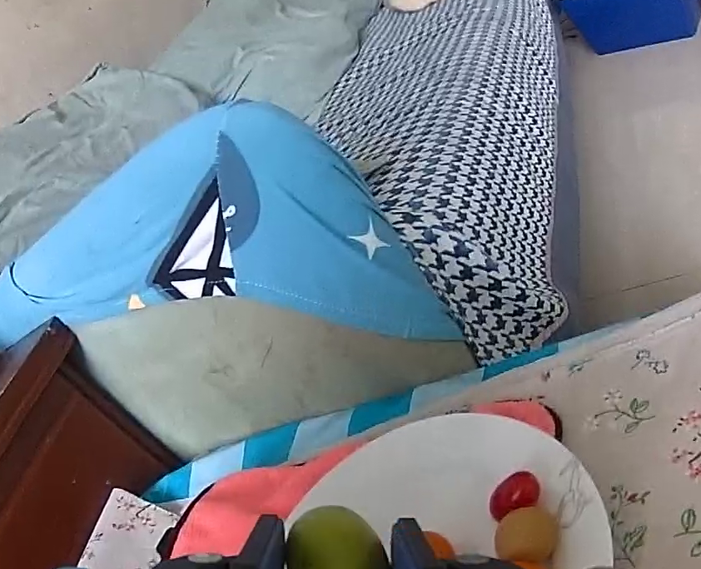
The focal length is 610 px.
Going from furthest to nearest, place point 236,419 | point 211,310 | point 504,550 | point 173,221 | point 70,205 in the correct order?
1. point 70,205
2. point 236,419
3. point 211,310
4. point 173,221
5. point 504,550

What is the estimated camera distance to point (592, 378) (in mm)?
340

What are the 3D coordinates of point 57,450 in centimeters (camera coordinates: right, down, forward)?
(-25.5, 13.7, 48.2)

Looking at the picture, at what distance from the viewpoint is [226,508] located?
396mm

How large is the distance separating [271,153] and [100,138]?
66.5 cm

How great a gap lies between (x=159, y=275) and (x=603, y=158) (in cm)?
102.1

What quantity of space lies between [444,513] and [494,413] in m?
0.068

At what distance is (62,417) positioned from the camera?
500mm

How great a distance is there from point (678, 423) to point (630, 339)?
7.3cm

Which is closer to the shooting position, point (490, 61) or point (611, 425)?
point (611, 425)

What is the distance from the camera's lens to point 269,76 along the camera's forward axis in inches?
45.17

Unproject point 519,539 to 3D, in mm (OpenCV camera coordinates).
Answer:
(75, 109, 248)

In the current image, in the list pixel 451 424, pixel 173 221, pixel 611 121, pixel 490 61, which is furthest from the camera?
pixel 611 121

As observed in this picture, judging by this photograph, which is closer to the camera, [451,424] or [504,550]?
[504,550]

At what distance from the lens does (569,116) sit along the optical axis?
47.33 inches

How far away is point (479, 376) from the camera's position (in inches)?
16.30

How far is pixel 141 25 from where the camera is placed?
1313 mm

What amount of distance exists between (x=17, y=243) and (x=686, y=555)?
776 millimetres

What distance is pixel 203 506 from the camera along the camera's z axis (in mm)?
408

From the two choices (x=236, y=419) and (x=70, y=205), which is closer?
(x=236, y=419)

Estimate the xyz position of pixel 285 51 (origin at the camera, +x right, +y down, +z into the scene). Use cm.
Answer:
(-12.8, -48.7, 121.7)

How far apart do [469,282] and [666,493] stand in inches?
10.74

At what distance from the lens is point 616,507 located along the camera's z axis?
0.871ft
